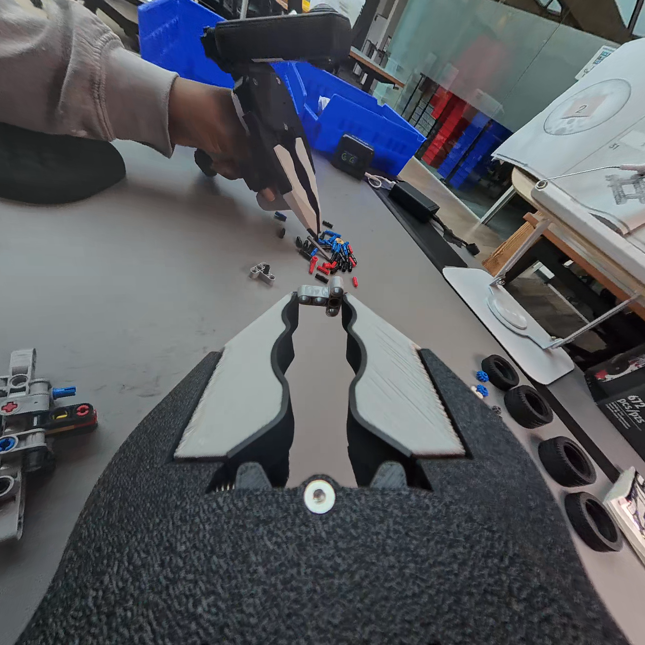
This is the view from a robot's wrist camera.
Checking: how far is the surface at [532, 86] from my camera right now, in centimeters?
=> 327.4 centimeters
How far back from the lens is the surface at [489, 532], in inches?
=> 1.9 inches
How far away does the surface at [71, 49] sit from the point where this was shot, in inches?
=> 8.5 inches
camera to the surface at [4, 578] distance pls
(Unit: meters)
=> 0.107 meters
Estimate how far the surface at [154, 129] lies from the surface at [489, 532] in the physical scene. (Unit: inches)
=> 14.3 inches
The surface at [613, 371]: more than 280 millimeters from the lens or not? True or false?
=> True
